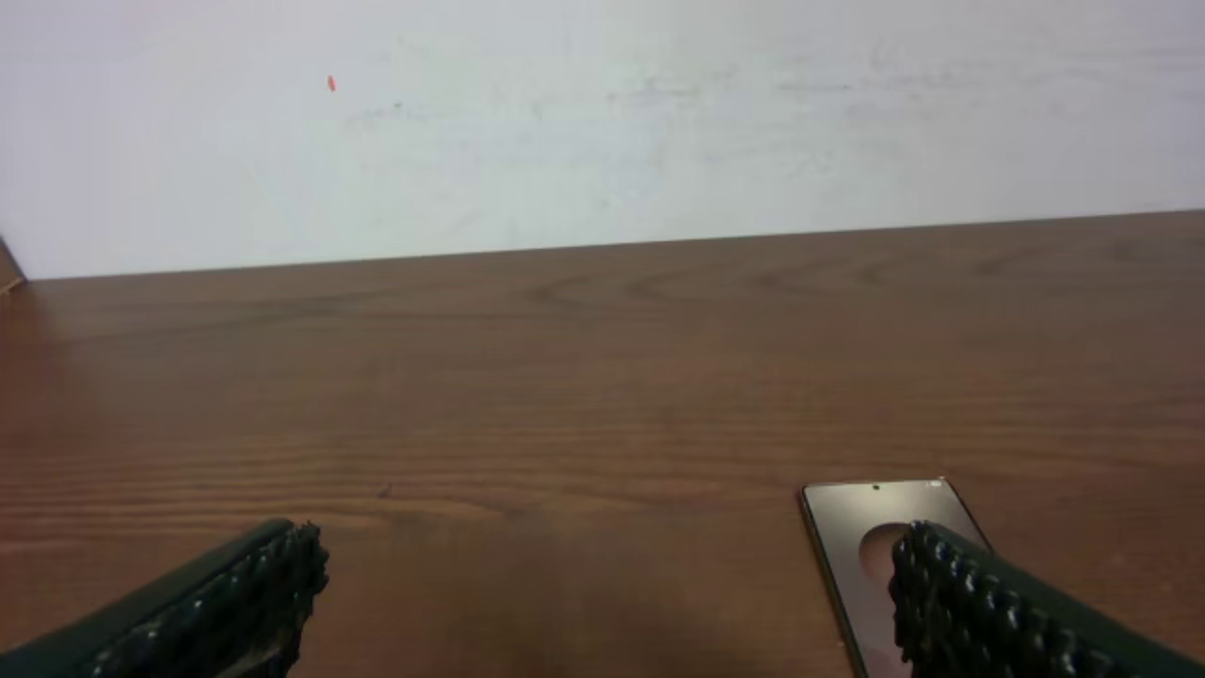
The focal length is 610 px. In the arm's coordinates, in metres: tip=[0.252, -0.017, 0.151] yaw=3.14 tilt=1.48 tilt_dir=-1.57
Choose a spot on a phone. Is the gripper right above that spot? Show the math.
Phone: at (859, 515)
Going straight down, the gripper lands: below the image
Error right in the image ≈ 0.119 m
Error up in the image ≈ 0.148 m
Image right, in the arm's axes = (cos(yaw), sin(yaw)) = (cos(3.14), sin(3.14)) = (-1.000, 0.002)
Image up, in the arm's axes = (-sin(yaw), cos(yaw)) = (-0.002, -1.000)
Move = error right × image right + error up × image up = 0.119 × (-1.000, 0.002) + 0.148 × (-0.002, -1.000) = (-0.119, -0.148) m
Goal = tip + move = (0.252, -0.017) + (-0.119, -0.148) = (0.133, -0.165) m
Length of the move = √((-0.119)² + (-0.148)²) = 0.190 m
Lined up (within 0.02 m)? 0.190 ≥ 0.02, so no
